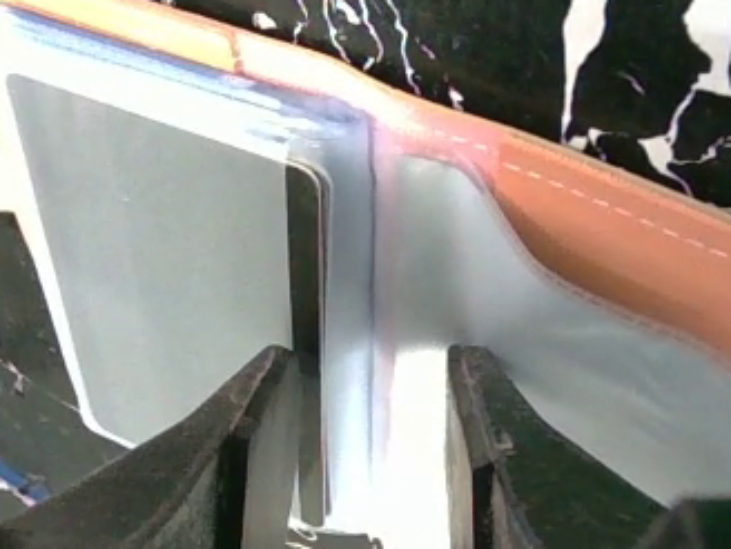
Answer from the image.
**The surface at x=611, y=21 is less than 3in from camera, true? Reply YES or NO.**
NO

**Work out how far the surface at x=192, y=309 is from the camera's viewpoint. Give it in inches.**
6.5in

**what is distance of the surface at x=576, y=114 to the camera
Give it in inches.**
4.5in

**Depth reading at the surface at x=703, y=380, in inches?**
4.6in

